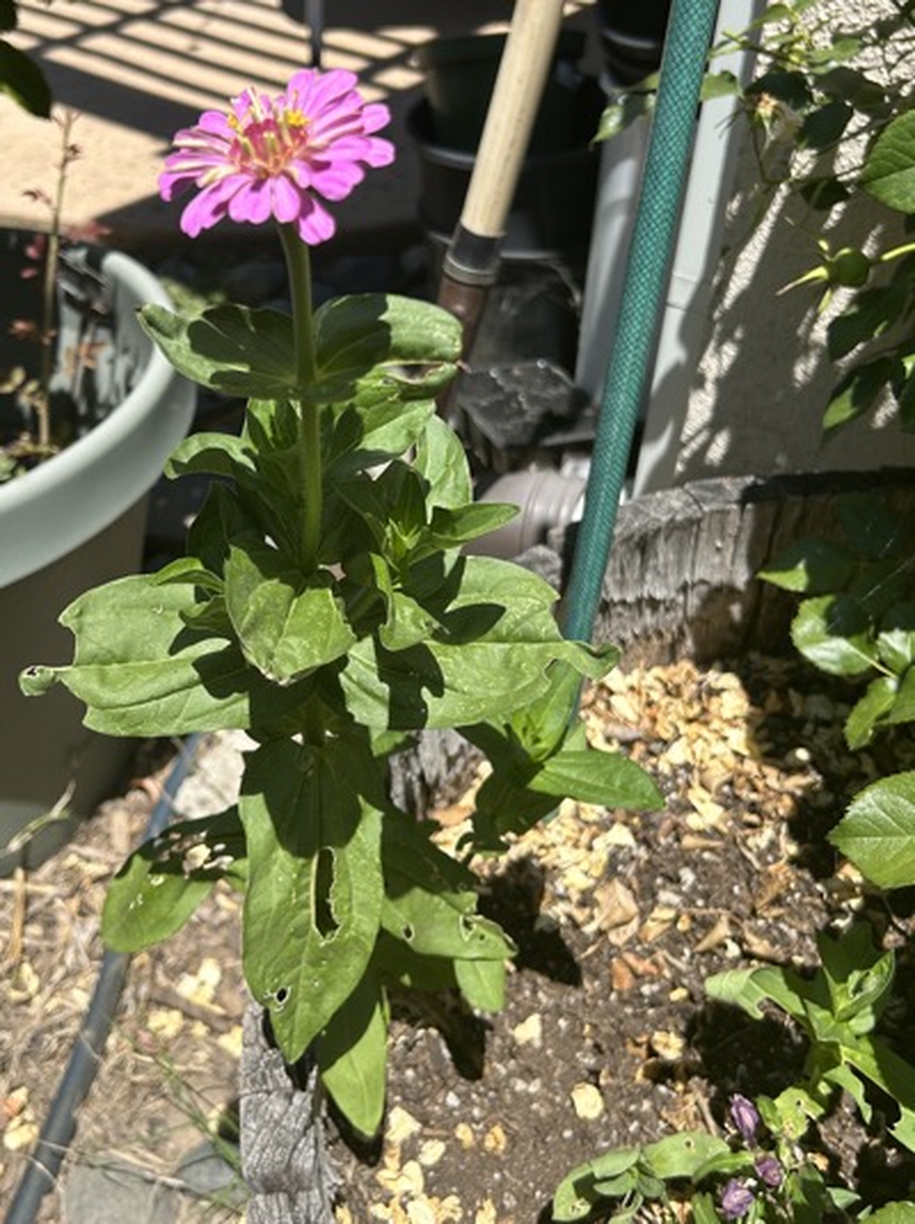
<question>Set the gripper width for the zinnia plant: how wide is it?</question>
<answer>around 20.8 centimeters</answer>
<question>Quick check: width of the green leaf at (309, 881)?</question>
<answer>around 4.7 centimeters</answer>
<question>Checking: how far is the green leaf at (309, 881) from my camera right now?</question>
<answer>around 78.4 centimeters</answer>
